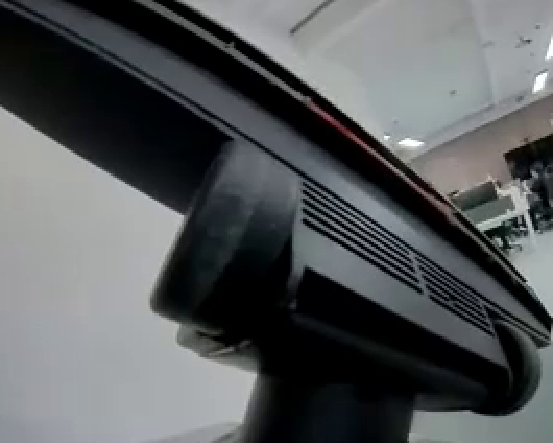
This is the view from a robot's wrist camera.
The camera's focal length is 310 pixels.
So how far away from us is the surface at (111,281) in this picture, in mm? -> The depth is 809 millimetres.
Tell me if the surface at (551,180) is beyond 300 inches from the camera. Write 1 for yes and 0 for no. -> 0
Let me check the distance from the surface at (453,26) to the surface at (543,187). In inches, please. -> About 128.9 inches apart.
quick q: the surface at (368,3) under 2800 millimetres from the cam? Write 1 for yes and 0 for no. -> 1
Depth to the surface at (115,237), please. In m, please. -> I'd say 0.862 metres.
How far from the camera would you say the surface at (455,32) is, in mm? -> I'd say 2517 millimetres.
